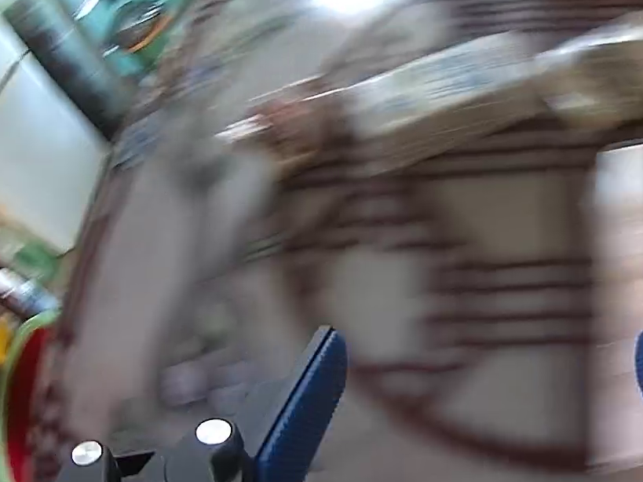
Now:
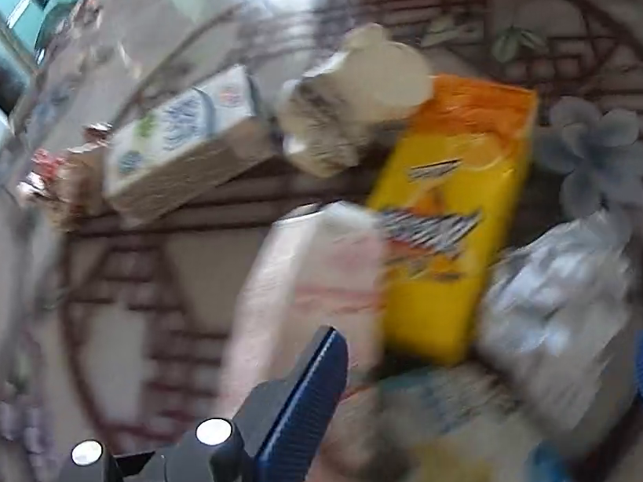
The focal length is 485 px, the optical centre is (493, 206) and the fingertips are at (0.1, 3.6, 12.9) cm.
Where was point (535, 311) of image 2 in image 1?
out of view
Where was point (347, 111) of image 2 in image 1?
[634, 74]
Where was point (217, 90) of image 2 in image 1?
[485, 52]
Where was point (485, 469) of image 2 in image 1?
out of view
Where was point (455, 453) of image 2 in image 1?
out of view
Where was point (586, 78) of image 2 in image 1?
out of view
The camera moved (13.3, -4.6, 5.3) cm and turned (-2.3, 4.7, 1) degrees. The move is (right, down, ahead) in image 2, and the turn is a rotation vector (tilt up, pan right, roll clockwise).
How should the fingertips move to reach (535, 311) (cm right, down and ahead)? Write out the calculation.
Match in image 1: out of view, so can't triangulate
Depth ~ 17.3 cm
Right of the camera = (x - centre x) * depth / focal length = (535 - 493) * 17.3 / 485 = 1.5 cm
Down from the camera = (y - centre y) * depth / focal length = (311 - 206) * 17.3 / 485 = 3.7 cm
From the fingertips = (right, down, depth) - fingertips = (1.5, 3.7, 17.3) - (0.1, 3.6, 12.9) = (1.4, 0.1, 4.4) cm
If I closed now, would that point be between the fingertips? no
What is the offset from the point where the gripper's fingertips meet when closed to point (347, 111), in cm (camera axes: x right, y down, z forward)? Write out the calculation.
Match in image 1: (634, 74)
Lens distortion: too large to triangulate
Depth ~ 21.0 cm
Right of the camera ~ -6.6 cm
Down from the camera ~ -4.3 cm
From the fingertips = (right, down, depth) - fingertips = (-6.6, -4.3, 21.0) - (0.1, 3.6, 12.9) = (-6.7, -7.9, 8.1) cm
If I closed now, would that point be between the fingertips? no
